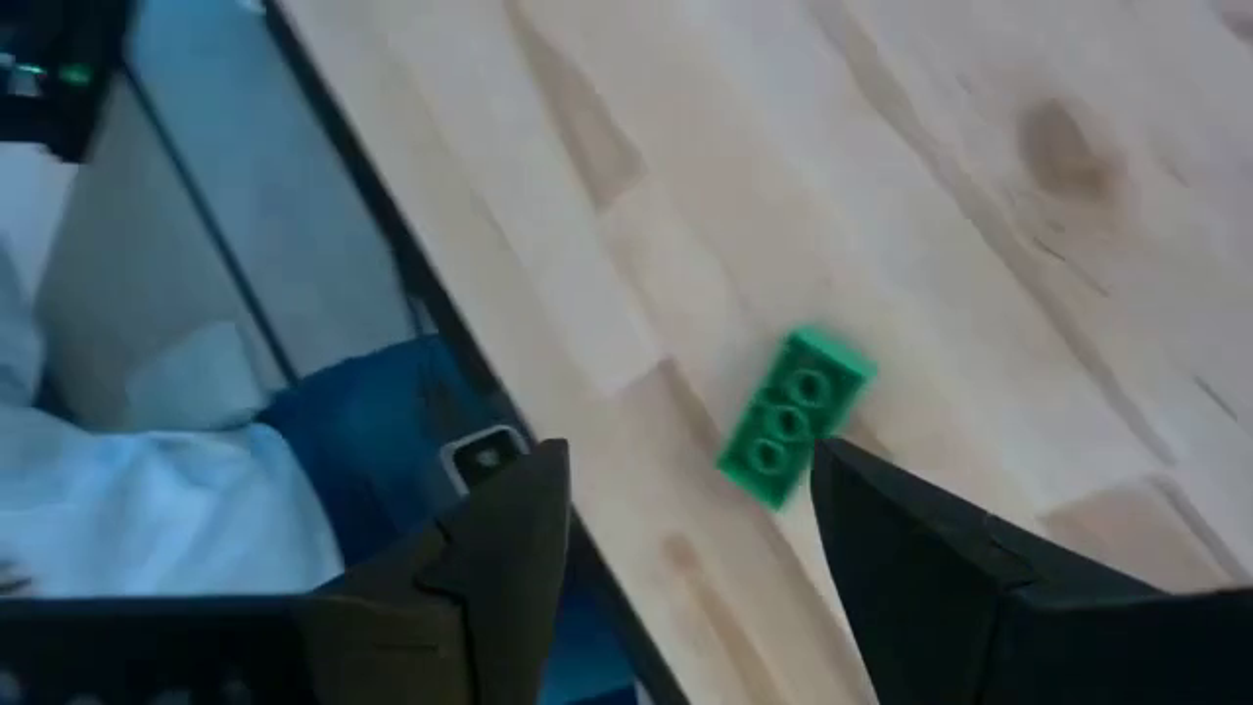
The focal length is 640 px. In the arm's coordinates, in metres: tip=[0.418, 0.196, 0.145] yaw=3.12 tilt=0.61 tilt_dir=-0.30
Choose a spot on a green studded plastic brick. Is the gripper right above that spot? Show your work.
Green studded plastic brick: pixel (819, 375)
Going straight down, the gripper lands at: (893, 340)
Gap right in the image ≈ -0.019 m
Gap up in the image ≈ -0.010 m
Image right, in the arm's axes = (cos(yaw), sin(yaw)) = (cos(3.12), sin(3.12)) = (-1.000, 0.022)
Image up, in the arm's axes = (-sin(yaw), cos(yaw)) = (-0.022, -1.000)
Move = gap right × image right + gap up × image up = -0.019 × (-1.000, 0.022) + (-0.010) × (-0.022, -1.000) = (0.019, 0.010) m
New position = tip + move = (0.418, 0.196) + (0.019, 0.010) = (0.437, 0.206) m
Length of the move = √(0.019² + 0.010²) = 0.021 m
Lined up (within 0.02 m)? 0.021 ≥ 0.02, so no
